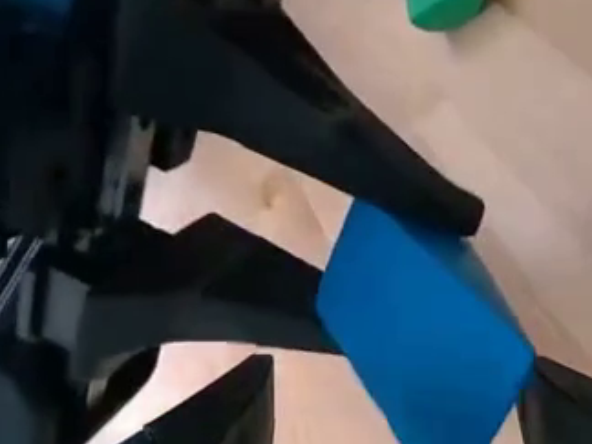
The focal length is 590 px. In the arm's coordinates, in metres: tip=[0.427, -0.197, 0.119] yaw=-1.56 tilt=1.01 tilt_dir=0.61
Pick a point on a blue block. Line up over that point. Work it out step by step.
Blue block: pixel (413, 313)
Spot straight below the gripper: (402, 388)
Gap right in the image ≈ 0.005 m
Gap up in the image ≈ 0.013 m
Image right, in the arm's axes = (cos(yaw), sin(yaw)) = (cos(-1.56), sin(-1.56)) = (0.011, -1.000)
Image up, in the arm's axes = (-sin(yaw), cos(yaw)) = (1.000, 0.011)
Move = gap right · image right + gap up · image up = 0.005 · (0.011, -1.000) + 0.013 · (1.000, 0.011) = (0.013, -0.005) m
New position = tip + move = (0.427, -0.197) + (0.013, -0.005) = (0.440, -0.202) m
Distance to move = √(0.013² + (-0.005)²) = 0.014 m
Lined up already (within 0.02 m)? 0.014 < 0.02, so yes
